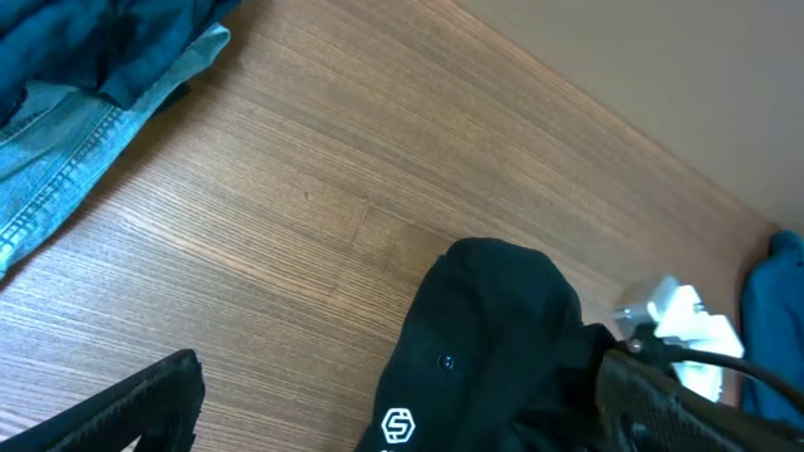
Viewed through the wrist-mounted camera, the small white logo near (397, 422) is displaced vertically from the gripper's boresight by 16.7 centimetres down.
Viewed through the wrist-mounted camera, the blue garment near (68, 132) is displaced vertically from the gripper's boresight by 1.3 centimetres up.
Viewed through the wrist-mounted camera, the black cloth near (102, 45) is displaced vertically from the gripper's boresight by 6.3 centimetres up.
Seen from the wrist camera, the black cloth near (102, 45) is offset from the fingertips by 17.9 centimetres left.
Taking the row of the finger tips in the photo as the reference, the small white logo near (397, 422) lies below it.
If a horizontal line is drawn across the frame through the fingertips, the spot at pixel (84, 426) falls below it.
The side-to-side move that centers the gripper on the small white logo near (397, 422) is 0.3 centimetres left.
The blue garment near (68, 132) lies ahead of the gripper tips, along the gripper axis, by 18.6 centimetres.
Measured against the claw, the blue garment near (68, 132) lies left.
